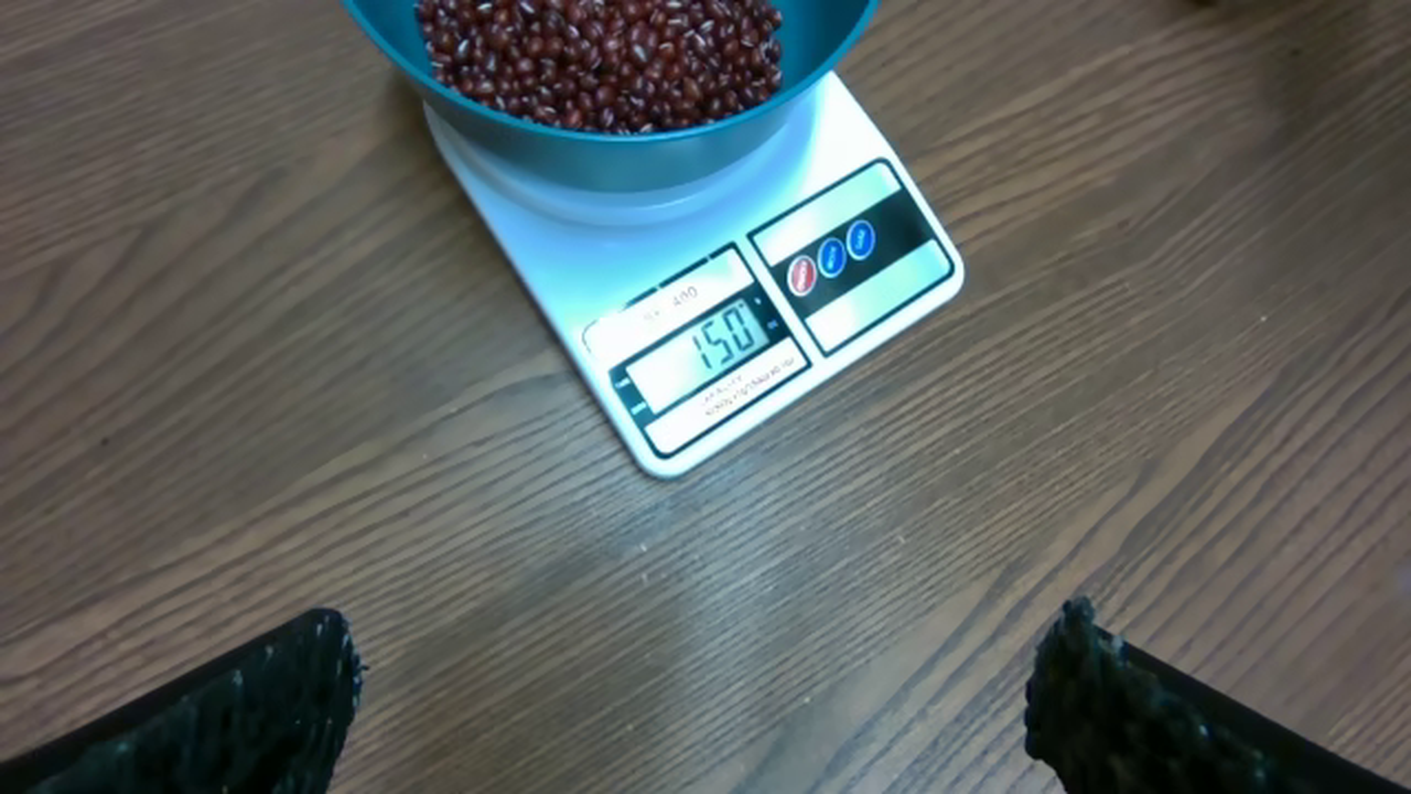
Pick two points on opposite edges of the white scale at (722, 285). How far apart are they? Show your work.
Physical size ≈ 15.0 cm
Edge pixels: (539, 303), (855, 102)
Apparent size = √((855 - 539)² + (303 - 102)²) = 375 px
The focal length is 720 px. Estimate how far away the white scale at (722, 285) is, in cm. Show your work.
Distance from the camera = focal length × physical size / apparent size = 720 × 15.0 / 375 = 28.8 cm
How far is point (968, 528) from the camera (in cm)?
27.8
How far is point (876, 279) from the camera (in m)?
0.279
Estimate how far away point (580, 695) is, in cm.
24.9
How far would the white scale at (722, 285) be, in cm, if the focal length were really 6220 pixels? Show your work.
Distance from the camera = focal length × physical size / apparent size = 6220 × 15.0 / 375 = 248.8 cm
